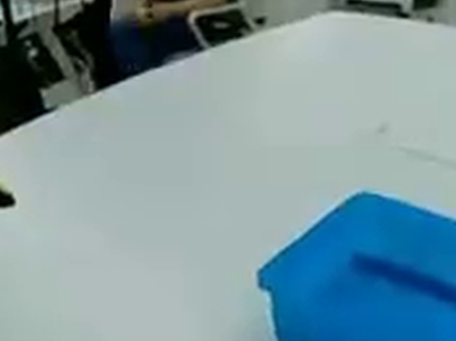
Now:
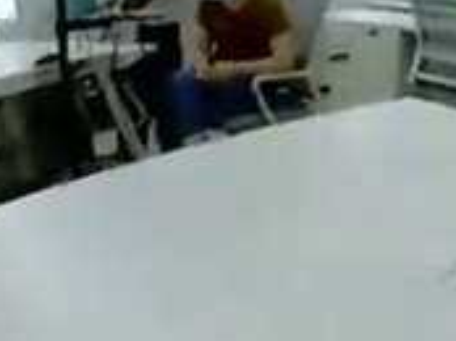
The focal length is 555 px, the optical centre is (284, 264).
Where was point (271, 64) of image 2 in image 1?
[204, 0]
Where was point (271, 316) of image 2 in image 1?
[235, 176]
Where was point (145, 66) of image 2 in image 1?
[85, 18]
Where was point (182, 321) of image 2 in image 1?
[165, 189]
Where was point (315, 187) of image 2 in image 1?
[259, 87]
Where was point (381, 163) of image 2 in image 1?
[314, 64]
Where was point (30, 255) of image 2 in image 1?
[27, 170]
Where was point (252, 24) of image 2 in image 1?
out of view
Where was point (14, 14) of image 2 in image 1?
out of view
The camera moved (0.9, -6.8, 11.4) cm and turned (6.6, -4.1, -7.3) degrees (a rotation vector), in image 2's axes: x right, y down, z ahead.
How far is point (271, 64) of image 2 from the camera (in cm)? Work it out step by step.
In image 1: (204, 0)
Lens distortion: too large to triangulate
Depth by eye ≈ 199.1 cm
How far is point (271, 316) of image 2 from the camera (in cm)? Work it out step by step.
In image 1: (235, 176)
Lens distortion: small
With the camera's turn undone = (235, 176) rotated by (-6.6, 4.1, 7.3) degrees = (282, 238)
Shift in y = 238 - 316 = -78 px
Pixels from centre = 238 - 264 = -26 px
Depth = (focal length * move down - pixels from centre * move ahead) / shift = (555 * (-6.8) - (-26) * 11.4) / (-78) = (-3774 - (-296.4)) / (-78) = -3477.6 / (-78) = 44.6 cm
